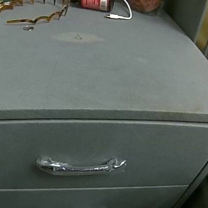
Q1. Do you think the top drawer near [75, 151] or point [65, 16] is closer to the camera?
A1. top drawer near [75, 151]

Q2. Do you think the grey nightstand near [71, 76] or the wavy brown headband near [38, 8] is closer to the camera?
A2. grey nightstand

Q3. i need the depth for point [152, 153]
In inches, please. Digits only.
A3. 16

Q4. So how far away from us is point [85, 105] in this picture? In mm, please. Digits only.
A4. 323

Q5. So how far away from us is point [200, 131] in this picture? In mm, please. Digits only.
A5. 376

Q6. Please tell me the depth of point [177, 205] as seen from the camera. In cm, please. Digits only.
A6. 54

